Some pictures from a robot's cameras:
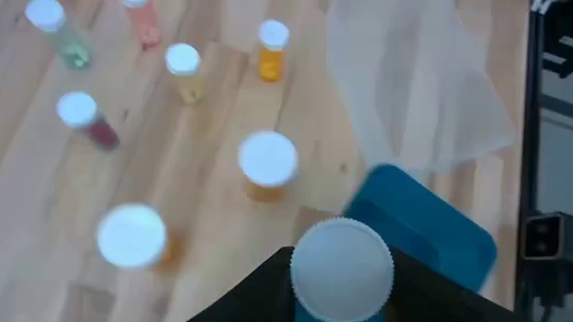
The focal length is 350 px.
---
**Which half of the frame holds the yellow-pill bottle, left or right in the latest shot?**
left

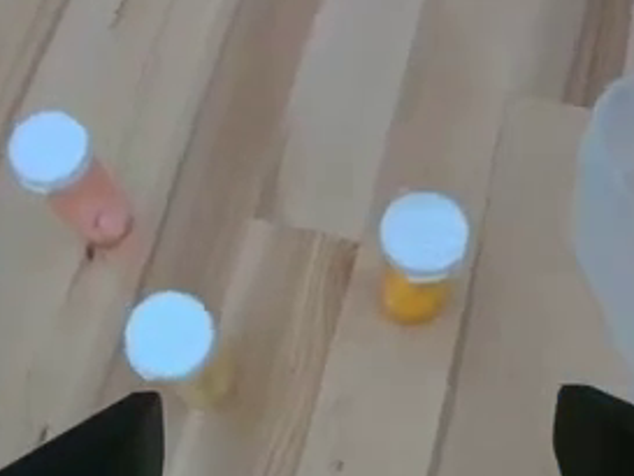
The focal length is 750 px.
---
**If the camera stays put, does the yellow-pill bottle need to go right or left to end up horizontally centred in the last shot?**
left

